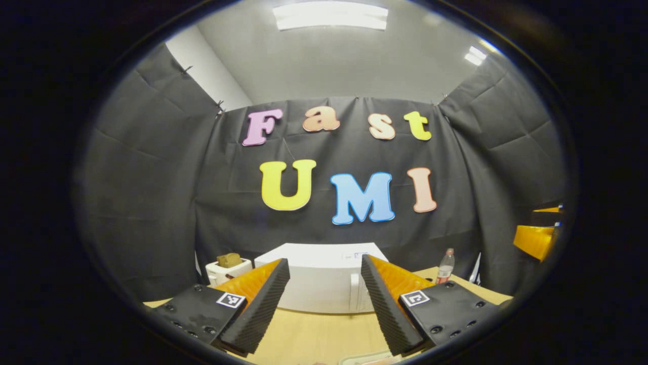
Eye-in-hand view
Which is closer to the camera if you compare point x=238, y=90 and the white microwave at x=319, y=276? The white microwave at x=319, y=276
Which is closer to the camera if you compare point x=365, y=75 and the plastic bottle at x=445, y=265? The plastic bottle at x=445, y=265
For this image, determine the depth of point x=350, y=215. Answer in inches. ~34.7 in
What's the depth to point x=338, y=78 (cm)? ~197.5 cm
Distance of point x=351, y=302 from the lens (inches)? ~15.0 in
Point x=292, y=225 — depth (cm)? ~86.4 cm
